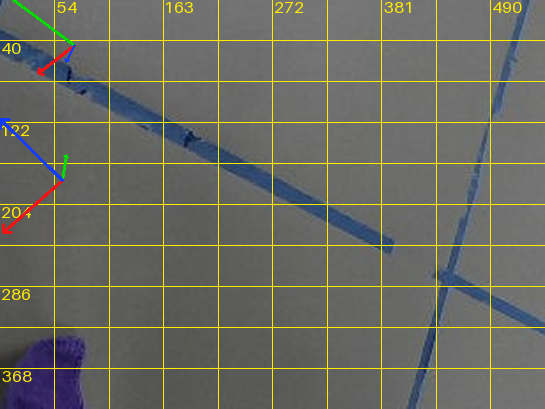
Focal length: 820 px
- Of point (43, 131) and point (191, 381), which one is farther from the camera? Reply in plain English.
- Point (191, 381) lies farther out.
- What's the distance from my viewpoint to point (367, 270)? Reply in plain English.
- Approximately 549 mm.
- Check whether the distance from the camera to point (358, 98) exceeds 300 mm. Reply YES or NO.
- YES.
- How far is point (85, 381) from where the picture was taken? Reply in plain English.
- That's 401 mm.
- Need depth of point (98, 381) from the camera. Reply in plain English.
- It's 406 mm away.
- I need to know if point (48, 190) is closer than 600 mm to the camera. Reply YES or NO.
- YES.
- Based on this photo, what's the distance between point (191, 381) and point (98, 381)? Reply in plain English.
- Around 62 mm.
